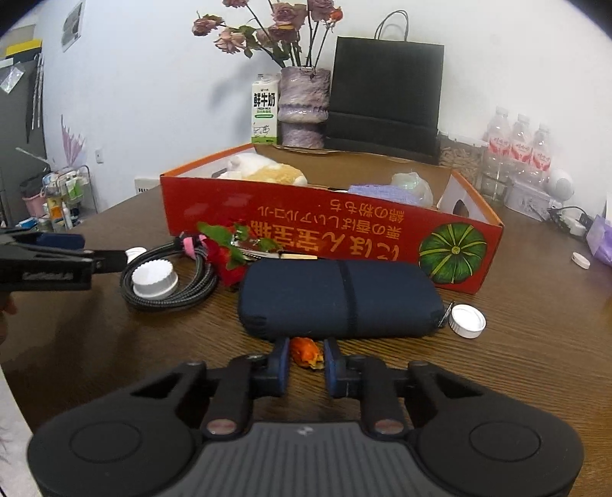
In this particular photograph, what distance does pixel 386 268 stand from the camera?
209 millimetres

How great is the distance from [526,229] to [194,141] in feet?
3.465

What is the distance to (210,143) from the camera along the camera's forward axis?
898 millimetres

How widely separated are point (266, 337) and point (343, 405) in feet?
0.212

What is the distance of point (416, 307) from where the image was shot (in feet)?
0.584

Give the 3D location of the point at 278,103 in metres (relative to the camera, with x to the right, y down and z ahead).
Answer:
(-0.075, -0.454, 0.647)

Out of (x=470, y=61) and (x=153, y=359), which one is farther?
(x=470, y=61)

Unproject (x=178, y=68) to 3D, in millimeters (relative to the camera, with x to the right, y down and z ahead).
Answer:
(-485, -784, 775)

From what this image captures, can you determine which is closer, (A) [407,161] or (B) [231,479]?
(B) [231,479]

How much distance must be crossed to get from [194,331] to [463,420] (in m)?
0.177

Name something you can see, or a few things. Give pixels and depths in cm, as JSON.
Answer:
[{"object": "dark blue pouch", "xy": [337, 302], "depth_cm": 17.5}]

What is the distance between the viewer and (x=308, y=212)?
234mm

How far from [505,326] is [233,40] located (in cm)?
73.1

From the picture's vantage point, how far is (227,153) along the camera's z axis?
1.209 feet

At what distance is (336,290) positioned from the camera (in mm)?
183

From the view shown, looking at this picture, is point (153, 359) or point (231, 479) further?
point (153, 359)

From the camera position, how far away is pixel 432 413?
63 millimetres

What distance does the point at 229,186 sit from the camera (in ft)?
0.784
